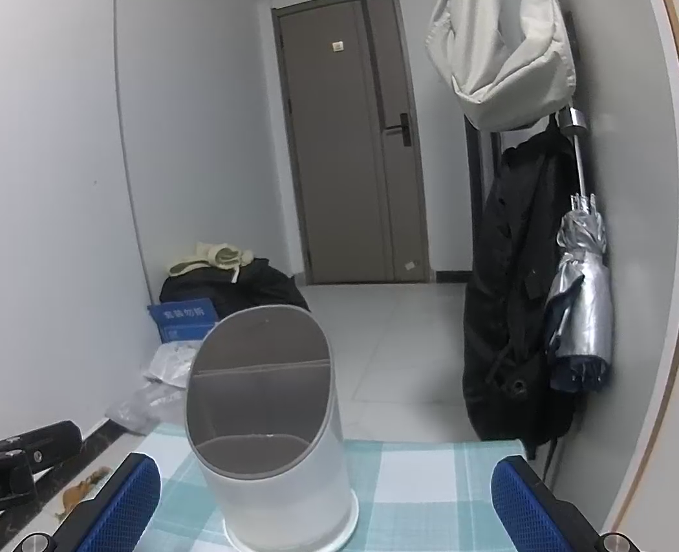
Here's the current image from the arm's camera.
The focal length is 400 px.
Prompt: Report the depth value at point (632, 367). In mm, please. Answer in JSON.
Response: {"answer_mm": 321}

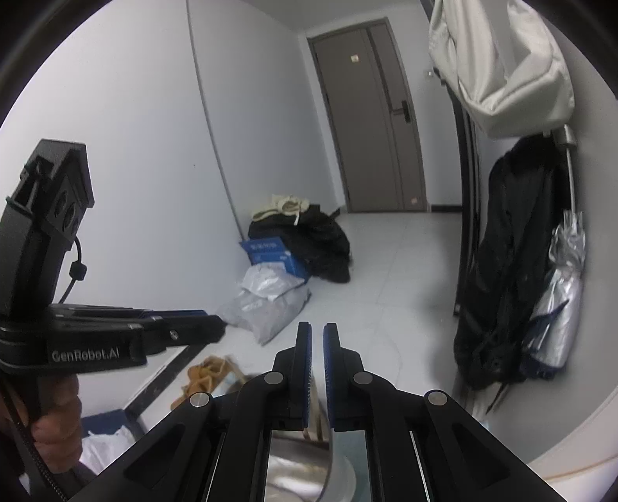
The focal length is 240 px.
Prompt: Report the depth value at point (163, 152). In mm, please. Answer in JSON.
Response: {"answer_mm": 905}

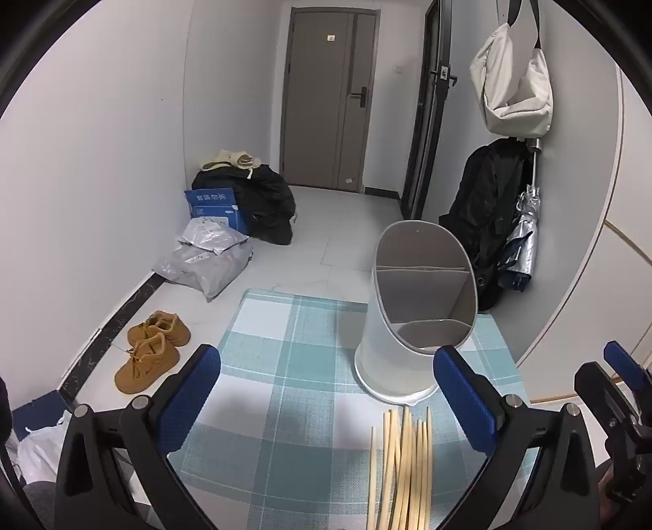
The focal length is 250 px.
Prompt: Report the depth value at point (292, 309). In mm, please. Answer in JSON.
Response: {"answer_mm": 381}

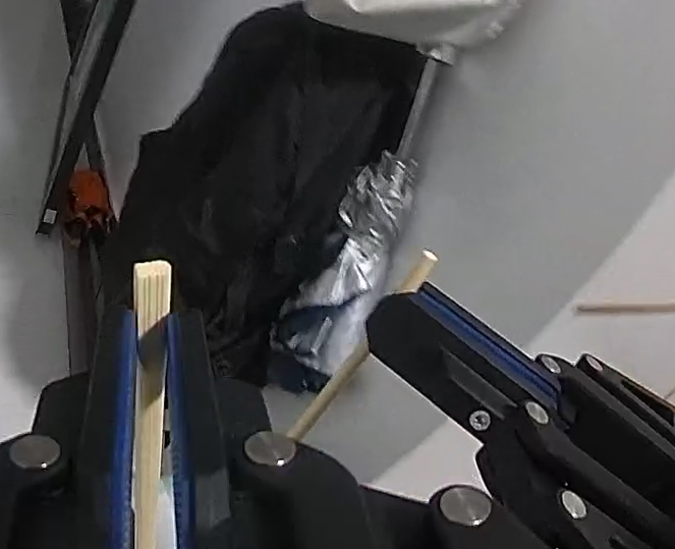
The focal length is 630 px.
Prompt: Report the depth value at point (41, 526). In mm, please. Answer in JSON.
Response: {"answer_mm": 70}

